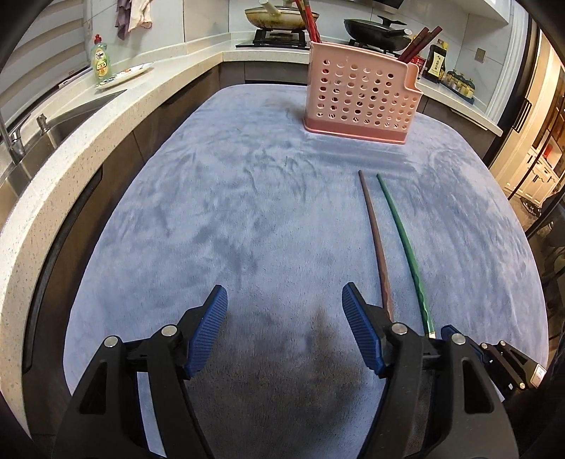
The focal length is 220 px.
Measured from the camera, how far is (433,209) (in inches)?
9.08

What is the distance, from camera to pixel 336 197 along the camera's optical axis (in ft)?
0.757

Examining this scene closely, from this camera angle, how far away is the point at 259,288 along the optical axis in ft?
0.552

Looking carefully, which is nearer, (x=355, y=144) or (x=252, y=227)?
(x=252, y=227)

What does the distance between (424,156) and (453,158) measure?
0.332 ft

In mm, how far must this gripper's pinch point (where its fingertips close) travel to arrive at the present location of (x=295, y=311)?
42

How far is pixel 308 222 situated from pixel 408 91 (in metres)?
0.263

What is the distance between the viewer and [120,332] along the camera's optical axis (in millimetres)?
131

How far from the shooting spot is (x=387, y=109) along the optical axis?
269 millimetres

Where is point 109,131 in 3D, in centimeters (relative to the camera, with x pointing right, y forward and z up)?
(-24.7, 21.2, 13.9)

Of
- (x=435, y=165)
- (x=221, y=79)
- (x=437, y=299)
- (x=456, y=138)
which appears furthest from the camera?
(x=221, y=79)

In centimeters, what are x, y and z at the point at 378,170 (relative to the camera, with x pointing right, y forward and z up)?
(12.9, 26.6, 7.9)

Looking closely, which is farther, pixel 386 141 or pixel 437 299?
pixel 386 141

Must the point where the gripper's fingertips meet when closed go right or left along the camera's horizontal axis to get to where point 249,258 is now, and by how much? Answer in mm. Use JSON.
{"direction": "left", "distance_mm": 29}

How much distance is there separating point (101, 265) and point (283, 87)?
51.7 centimetres

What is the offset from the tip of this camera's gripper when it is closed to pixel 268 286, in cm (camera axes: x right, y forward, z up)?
(-1.1, 3.9, -1.2)

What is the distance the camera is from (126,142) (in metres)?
0.272

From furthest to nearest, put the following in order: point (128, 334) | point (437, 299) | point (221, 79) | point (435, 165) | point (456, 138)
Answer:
point (221, 79) > point (456, 138) > point (435, 165) > point (437, 299) > point (128, 334)

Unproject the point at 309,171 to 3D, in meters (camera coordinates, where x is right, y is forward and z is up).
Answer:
(0.032, 0.254, 0.069)

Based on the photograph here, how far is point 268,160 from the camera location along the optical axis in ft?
0.864

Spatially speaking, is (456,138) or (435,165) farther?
(456,138)

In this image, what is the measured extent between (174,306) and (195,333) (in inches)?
3.80

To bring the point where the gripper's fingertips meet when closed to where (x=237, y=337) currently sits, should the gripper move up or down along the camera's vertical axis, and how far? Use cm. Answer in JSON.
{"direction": "down", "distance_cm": 4.5}

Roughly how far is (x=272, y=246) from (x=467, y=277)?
222 millimetres

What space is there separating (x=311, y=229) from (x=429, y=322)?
0.144 metres

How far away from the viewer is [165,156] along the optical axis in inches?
10.50

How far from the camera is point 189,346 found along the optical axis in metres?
0.069
